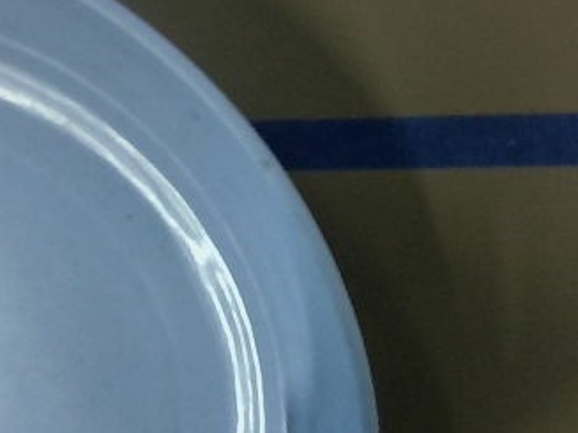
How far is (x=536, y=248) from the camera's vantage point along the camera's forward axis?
0.16 metres

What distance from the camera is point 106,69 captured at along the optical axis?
0.472ft

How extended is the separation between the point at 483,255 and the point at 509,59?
0.04 m

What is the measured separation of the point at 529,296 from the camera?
0.529ft

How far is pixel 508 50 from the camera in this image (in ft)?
0.50

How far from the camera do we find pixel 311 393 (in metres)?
0.15

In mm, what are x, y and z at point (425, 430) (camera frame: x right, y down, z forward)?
(28, 44, 169)

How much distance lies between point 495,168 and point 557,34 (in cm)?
2.7

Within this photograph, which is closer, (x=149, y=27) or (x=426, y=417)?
(x=149, y=27)

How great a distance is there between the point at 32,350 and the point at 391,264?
0.07 meters

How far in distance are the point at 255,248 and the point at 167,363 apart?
0.107ft

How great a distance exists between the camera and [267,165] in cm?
13.8

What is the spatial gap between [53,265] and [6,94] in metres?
0.03

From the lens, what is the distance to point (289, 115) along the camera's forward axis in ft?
0.51

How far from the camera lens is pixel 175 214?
15.4 centimetres

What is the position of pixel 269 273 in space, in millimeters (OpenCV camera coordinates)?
(-4, 10, 150)

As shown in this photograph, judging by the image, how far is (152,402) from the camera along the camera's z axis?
0.17 m

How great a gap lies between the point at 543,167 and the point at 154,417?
9.1cm

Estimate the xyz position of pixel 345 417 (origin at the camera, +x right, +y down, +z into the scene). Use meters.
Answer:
(0.010, 0.037, 0.152)
